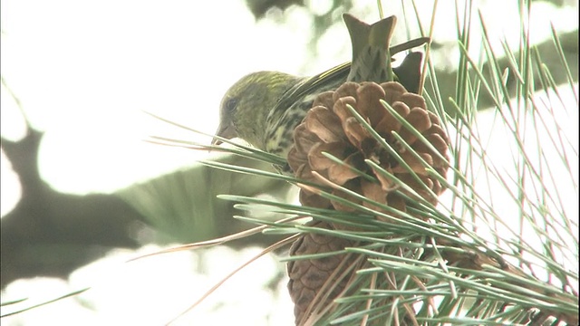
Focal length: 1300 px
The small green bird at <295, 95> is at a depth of 453 mm.
